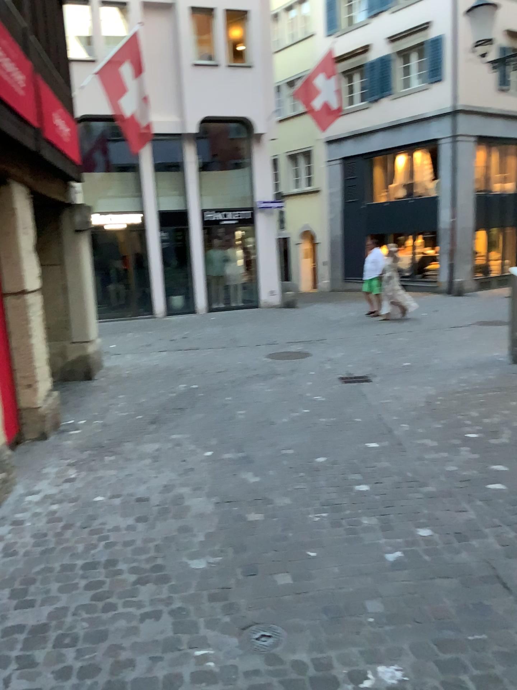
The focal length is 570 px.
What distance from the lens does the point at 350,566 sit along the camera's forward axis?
2.68 meters

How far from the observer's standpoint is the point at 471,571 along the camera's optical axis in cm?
261

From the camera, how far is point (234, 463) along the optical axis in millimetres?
4113

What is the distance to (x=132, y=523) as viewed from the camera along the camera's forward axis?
3209mm

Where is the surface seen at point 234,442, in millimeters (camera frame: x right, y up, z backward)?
(-186, -840, -4590)

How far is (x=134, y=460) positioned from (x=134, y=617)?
1967 mm

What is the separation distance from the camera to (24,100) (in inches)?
167

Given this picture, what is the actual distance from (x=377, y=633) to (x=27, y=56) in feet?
14.8

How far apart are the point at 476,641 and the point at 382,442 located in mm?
2382

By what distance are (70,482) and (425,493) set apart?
233 centimetres

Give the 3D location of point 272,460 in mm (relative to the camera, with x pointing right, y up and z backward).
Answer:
(106, -895, -4145)

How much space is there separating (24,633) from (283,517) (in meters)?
1.45

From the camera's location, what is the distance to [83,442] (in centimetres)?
474

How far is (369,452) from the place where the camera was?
425 centimetres

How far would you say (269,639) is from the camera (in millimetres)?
2193

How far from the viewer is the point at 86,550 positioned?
115 inches

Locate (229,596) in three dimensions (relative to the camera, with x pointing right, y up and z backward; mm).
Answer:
(-123, -1116, -2471)
